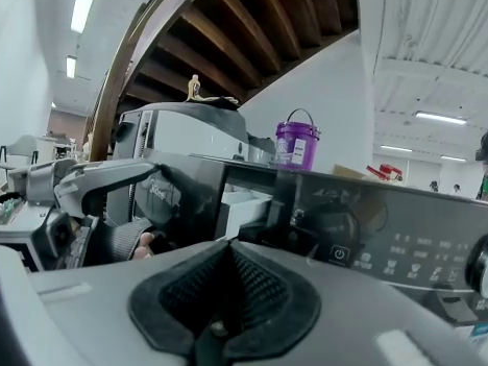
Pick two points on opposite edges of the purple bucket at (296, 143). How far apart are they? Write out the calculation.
Physical span ≈ 14.8 cm
Opposite edges: (276, 139), (318, 139)
Span in pixels = 318 − 276 = 42 px
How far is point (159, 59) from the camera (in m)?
1.15
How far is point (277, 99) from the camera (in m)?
1.64
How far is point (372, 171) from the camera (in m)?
0.58
